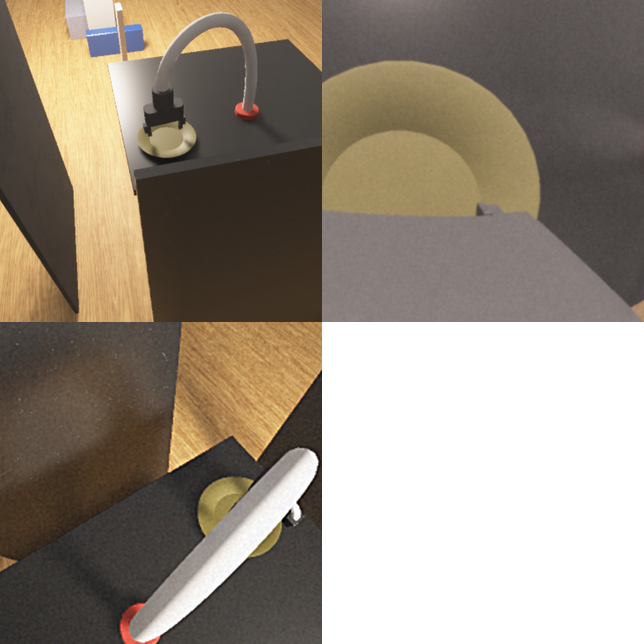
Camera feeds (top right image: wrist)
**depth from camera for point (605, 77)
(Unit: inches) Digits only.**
8.1

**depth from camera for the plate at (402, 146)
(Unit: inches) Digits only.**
6.0

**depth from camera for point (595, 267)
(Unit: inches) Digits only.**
10.0

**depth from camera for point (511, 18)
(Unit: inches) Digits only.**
6.5

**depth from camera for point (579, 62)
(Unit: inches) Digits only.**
7.6

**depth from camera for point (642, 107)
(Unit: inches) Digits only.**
9.2

